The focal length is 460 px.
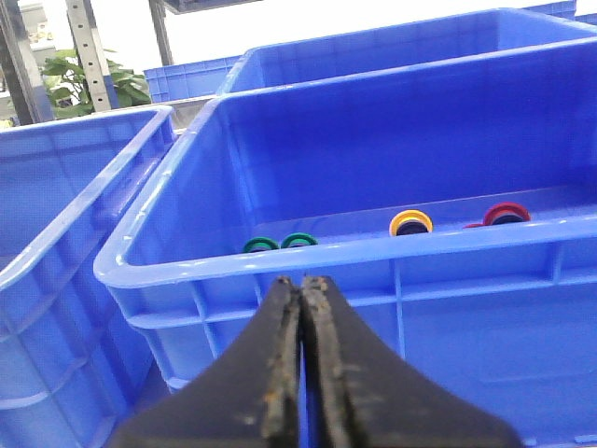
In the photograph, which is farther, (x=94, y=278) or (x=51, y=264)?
(x=94, y=278)

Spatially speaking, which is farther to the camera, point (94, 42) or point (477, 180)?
point (94, 42)

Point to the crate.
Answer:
(280, 271)

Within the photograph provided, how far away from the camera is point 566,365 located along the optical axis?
0.786 feet

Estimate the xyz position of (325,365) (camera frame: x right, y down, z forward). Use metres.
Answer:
(0.004, 0.027, 0.078)

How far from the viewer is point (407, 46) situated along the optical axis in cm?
74.0

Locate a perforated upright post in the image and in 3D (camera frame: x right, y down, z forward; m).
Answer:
(91, 52), at (-0.532, -0.391, 1.193)

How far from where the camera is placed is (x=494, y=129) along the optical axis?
0.491 metres

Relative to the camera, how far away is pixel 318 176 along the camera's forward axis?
0.519 m

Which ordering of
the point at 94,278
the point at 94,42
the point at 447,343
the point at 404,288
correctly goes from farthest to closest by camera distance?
1. the point at 94,42
2. the point at 94,278
3. the point at 447,343
4. the point at 404,288

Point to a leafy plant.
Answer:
[65,70]

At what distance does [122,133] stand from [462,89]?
0.357m

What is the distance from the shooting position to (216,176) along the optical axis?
1.389ft

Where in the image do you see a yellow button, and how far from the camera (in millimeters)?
(410,221), 419 millimeters

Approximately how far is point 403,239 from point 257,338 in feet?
0.440

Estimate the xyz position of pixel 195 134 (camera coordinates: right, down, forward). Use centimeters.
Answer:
(-8.6, -5.8, 38.0)

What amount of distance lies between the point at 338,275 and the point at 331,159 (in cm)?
31.3

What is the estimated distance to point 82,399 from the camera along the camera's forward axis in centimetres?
27.9

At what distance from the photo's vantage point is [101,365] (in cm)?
29.9

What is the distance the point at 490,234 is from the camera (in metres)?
0.200

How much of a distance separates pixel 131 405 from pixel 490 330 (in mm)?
249

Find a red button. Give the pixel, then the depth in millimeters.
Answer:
[506, 211], 407 millimeters
